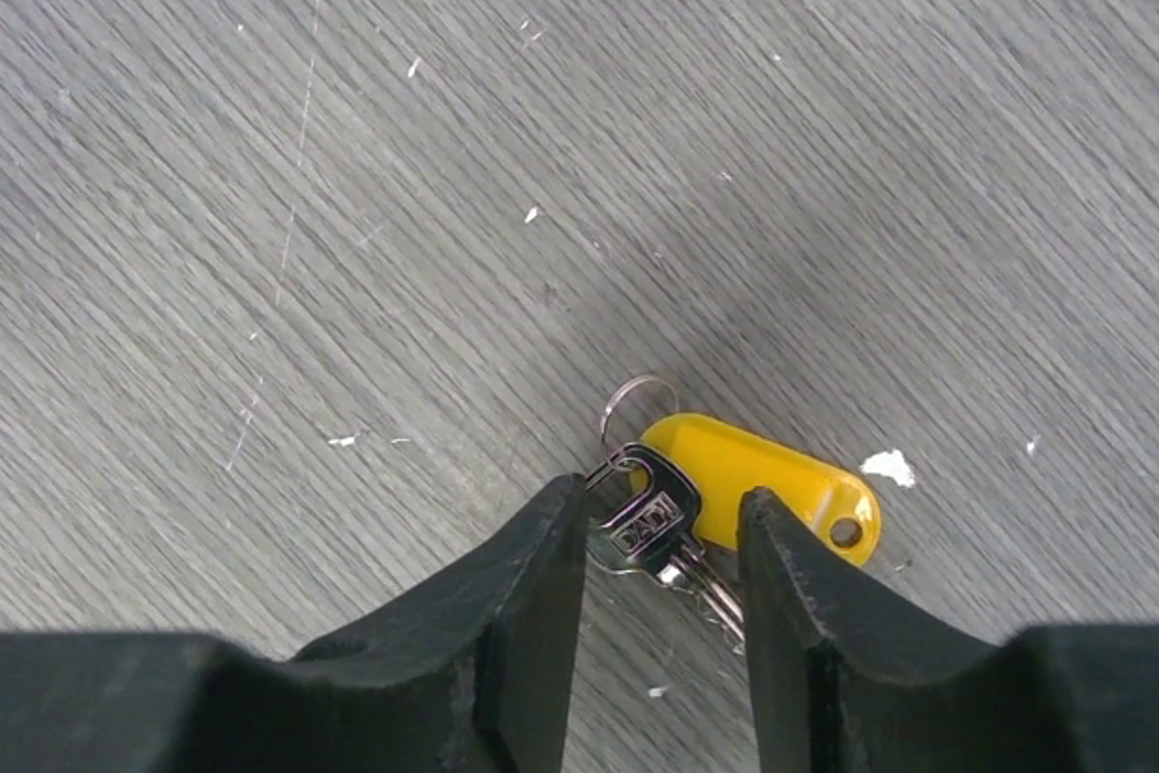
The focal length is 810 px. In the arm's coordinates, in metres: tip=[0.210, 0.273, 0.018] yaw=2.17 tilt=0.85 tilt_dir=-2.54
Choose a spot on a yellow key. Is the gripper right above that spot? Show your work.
Yellow key: at (736, 462)
Spot straight below the gripper: (658, 504)
Gap right in the picture ≈ 0.015 m
Gap up in the picture ≈ 0.007 m
Picture right, in the arm's axes = (cos(yaw), sin(yaw)) = (cos(2.17), sin(2.17)) = (-0.564, 0.826)
Picture up, in the arm's axes = (-sin(yaw), cos(yaw)) = (-0.826, -0.564)
Move = gap right · picture right + gap up · picture up = 0.015 · (-0.564, 0.826) + 0.007 · (-0.826, -0.564) = (-0.014, 0.008) m
Target = tip + move = (0.210, 0.273) + (-0.014, 0.008) = (0.196, 0.281) m
Distance to move = √((-0.014)² + 0.008²) = 0.016 m
Lined up (within 0.02 m)? 0.016 < 0.02, so yes
